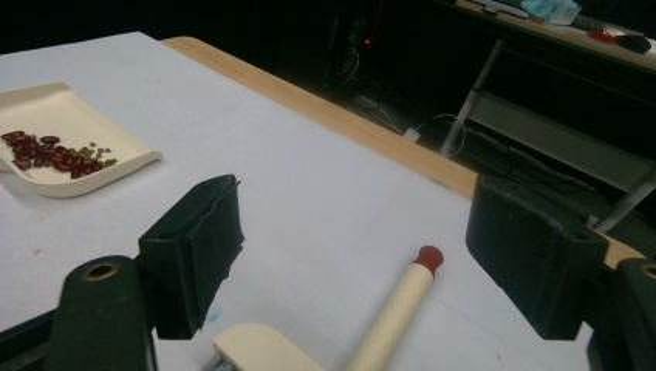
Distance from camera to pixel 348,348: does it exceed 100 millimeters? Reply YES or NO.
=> YES.
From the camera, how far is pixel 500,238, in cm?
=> 8.6 centimeters.
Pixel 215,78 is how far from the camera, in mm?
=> 493 millimeters.
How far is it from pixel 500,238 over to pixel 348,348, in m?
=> 0.181 meters.
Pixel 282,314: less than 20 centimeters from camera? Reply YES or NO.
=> NO.
